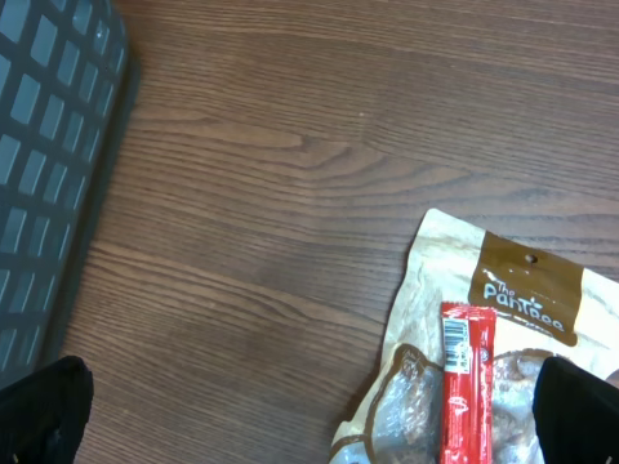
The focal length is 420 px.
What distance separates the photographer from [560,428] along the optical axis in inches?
3.09

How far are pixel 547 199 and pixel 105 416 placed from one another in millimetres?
369

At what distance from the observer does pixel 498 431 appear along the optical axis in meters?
0.257

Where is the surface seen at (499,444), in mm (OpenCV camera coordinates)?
(117, 130, 255)

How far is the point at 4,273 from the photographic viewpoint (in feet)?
0.801

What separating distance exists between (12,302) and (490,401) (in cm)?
29.9

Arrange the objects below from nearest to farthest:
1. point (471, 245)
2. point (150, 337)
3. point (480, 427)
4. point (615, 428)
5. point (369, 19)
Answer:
point (615, 428)
point (480, 427)
point (471, 245)
point (150, 337)
point (369, 19)

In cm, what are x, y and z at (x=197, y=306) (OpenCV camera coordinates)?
(-8.6, 5.7, 32.3)

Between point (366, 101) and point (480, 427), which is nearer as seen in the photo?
point (480, 427)

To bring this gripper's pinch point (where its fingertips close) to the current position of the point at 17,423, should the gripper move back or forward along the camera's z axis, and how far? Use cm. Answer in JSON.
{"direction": "back", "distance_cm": 2.5}

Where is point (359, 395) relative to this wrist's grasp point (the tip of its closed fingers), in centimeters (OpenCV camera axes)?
(3.7, 8.1, 20.0)

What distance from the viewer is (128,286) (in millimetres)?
333

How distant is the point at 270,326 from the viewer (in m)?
0.312

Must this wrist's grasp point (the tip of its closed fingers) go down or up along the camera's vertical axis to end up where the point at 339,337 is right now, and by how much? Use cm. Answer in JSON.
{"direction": "down", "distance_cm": 4.2}

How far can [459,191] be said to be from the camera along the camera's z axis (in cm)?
31.3

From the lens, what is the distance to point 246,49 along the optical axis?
0.360 m

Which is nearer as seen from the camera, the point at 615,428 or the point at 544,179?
the point at 615,428

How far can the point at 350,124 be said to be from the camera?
0.335 meters

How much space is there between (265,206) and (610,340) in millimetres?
254

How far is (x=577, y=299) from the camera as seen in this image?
0.903ft

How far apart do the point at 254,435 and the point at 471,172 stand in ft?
0.821

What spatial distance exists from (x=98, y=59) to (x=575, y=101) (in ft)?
1.152

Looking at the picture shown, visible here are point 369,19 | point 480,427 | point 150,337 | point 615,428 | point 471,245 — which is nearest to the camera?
point 615,428

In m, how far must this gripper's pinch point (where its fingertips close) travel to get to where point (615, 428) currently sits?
0.058

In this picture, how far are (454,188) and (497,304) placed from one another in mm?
92

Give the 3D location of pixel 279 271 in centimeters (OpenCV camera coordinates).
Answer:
(-2.3, 3.0, 31.9)

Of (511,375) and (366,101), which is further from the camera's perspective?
(366,101)
